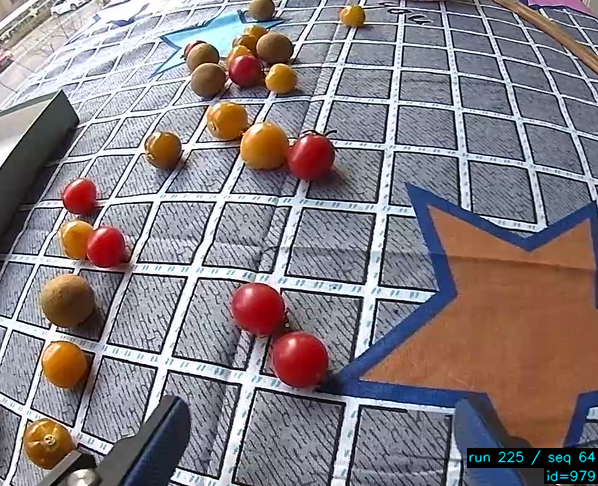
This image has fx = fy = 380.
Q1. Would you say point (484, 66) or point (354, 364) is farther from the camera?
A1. Point (484, 66).

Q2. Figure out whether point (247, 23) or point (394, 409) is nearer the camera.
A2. Point (394, 409).

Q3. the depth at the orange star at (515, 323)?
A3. 13.0cm.

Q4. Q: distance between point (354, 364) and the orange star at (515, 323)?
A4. 6.7cm.

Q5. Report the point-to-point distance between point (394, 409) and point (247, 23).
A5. 35.4cm.

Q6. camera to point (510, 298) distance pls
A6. 13.6cm.

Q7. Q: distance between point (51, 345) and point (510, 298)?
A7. 20.0cm.

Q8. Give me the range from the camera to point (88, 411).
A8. 13.8cm.

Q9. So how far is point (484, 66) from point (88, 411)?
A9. 32.1cm.

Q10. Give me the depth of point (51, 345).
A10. 14.0cm.

